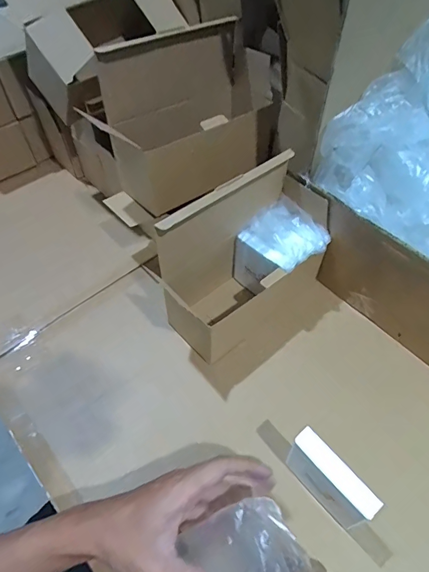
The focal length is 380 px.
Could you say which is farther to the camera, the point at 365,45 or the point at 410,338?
the point at 410,338

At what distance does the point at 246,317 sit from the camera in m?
0.533

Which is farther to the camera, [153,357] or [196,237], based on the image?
[153,357]

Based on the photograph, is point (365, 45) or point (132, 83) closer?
point (365, 45)

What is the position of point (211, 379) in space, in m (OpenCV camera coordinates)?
(-0.004, 0.123, 0.503)

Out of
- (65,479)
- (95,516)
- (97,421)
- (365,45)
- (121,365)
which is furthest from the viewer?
(121,365)

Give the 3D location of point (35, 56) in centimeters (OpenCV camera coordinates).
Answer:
(-26.6, -34.1, 56.5)

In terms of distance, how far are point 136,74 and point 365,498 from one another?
1.774 feet

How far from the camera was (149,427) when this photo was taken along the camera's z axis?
45.2 centimetres

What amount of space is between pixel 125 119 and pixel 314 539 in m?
0.559

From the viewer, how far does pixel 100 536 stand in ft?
1.033

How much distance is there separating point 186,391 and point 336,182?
337 millimetres

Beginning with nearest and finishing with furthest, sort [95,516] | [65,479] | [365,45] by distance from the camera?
[95,516]
[365,45]
[65,479]

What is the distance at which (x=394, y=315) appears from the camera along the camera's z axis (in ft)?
1.652

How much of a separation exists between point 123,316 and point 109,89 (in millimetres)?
300

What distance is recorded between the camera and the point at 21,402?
1.508 ft

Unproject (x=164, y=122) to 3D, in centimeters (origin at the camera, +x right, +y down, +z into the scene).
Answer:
(-7.4, -24.4, 56.5)

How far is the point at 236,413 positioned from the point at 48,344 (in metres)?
0.271

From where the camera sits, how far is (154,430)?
0.450 m

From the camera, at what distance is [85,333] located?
53.1cm

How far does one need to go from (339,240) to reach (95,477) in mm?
410

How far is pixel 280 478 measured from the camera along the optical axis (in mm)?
424

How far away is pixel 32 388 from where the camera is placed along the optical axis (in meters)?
0.473
